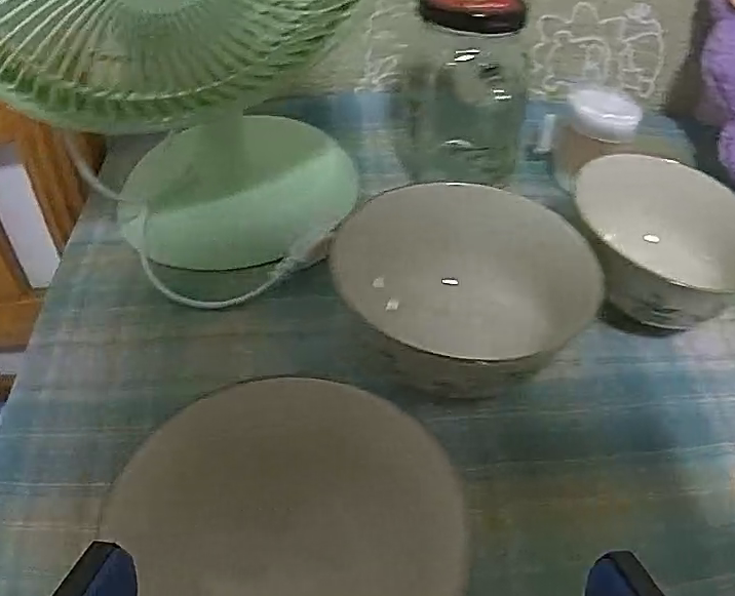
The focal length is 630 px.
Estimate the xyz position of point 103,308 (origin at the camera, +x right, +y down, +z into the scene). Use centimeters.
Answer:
(-16.2, 0.3, 36.4)

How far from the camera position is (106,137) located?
0.524m

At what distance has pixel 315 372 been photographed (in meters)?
0.331

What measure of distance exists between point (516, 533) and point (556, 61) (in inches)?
16.15

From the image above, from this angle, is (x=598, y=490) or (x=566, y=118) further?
(x=566, y=118)

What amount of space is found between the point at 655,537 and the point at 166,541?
21.8 centimetres

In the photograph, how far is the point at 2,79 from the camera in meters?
0.247

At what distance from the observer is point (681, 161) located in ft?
1.636

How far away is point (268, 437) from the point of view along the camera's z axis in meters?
0.230

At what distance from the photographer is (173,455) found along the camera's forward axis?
217mm

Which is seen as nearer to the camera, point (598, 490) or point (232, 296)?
point (598, 490)

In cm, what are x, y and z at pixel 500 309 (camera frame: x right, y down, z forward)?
(7.1, 0.5, 33.2)

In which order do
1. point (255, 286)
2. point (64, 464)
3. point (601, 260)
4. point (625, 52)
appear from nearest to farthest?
point (64, 464) < point (601, 260) < point (255, 286) < point (625, 52)

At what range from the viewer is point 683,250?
0.365 m

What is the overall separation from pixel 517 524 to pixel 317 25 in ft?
0.823

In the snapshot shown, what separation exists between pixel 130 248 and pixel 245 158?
9.9 cm

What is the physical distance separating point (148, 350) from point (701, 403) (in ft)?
1.033

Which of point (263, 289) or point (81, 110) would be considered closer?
point (81, 110)

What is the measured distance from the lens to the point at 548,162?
0.480m

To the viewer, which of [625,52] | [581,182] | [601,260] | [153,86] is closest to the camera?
[153,86]

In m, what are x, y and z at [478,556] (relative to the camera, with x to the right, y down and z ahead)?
(0.050, 0.113, 0.258)

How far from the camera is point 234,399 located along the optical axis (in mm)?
230
